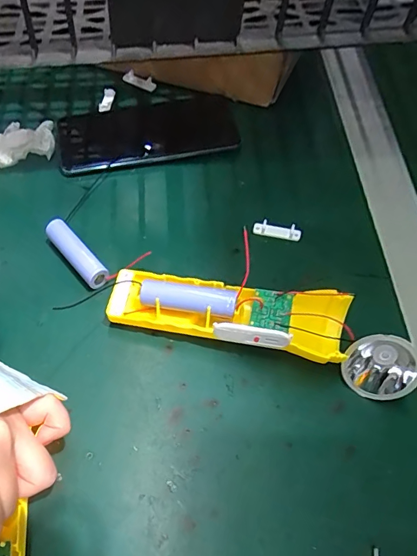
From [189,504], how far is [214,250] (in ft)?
0.668

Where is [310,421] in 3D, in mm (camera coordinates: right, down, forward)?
(68, 97, 277)

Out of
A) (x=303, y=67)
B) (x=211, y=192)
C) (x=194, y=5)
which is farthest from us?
(x=303, y=67)

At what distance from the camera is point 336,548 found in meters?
0.226

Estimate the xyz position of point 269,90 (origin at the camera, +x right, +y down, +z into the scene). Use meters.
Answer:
(0.047, -0.157, 0.461)

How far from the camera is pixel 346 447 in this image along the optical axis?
269 millimetres

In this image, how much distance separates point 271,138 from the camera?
45.0 cm

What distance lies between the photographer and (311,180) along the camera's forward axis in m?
0.418

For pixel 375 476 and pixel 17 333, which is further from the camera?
pixel 17 333

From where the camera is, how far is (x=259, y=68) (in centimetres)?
44.9

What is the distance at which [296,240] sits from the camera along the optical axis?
0.376 meters

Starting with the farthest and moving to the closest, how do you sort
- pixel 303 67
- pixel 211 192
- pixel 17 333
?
pixel 303 67 > pixel 211 192 > pixel 17 333

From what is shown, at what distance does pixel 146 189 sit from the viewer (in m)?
0.395

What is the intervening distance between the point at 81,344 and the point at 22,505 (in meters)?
0.124

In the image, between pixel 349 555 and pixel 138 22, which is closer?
pixel 349 555

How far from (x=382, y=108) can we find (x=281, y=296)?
26.7 cm

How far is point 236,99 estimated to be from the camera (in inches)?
18.82

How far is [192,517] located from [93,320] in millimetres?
159

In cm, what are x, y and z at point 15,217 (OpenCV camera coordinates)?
(-16.9, -5.0, 36.6)

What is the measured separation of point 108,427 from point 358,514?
164 millimetres

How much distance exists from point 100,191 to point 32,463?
0.863 ft

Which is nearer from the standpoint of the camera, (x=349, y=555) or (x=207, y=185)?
(x=349, y=555)

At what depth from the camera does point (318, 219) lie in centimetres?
39.1
